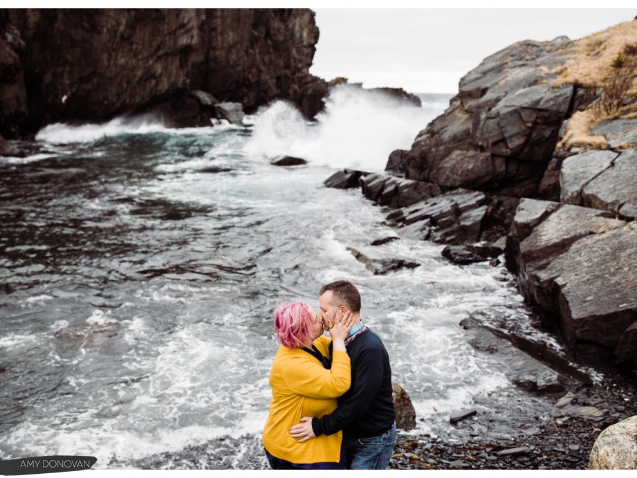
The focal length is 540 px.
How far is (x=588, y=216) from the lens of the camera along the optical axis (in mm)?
10774

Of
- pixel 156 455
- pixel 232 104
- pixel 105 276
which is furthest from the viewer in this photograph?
pixel 232 104

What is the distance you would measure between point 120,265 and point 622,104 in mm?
14226

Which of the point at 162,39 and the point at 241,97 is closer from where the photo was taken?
the point at 162,39

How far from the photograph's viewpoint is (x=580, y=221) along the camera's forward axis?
10.8 m

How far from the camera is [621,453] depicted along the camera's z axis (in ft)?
15.5

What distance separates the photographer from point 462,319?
10.4 metres

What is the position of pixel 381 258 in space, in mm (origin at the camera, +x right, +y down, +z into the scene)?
(1630, 501, 14101)

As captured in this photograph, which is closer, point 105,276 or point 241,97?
point 105,276

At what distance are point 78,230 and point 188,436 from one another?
11.5 meters

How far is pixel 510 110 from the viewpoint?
59.8 feet

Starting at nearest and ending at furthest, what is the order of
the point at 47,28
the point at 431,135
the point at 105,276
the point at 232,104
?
the point at 105,276, the point at 431,135, the point at 47,28, the point at 232,104

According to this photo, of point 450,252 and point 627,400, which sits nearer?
point 627,400

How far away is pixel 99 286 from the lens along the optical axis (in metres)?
12.1

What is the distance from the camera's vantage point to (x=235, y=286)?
1262cm

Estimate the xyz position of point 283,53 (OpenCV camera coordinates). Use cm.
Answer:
(-453, -2430, 7136)

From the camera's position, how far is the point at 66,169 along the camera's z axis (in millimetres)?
27584

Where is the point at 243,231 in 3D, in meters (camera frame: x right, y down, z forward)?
(-2.42, -0.24, 17.44)

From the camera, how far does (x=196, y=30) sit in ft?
164

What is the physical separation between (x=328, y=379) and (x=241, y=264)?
10927mm

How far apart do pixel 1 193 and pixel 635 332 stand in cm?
2147

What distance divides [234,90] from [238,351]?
5676 centimetres

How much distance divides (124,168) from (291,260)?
17.7 metres
